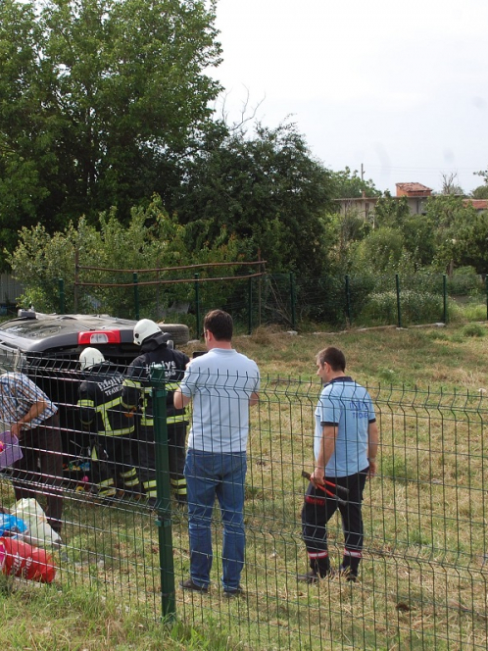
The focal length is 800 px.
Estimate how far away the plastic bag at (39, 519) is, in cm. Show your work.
Edges: (18, 500), (48, 547)
Actual size ≈ 33.2 cm
Apparent size = sqrt((48 - 18)^2 + (547 - 500)^2) = 56 px
Depth = focal length * actual size / apparent size = 800 * 33.2 / 56 = 474.3 cm
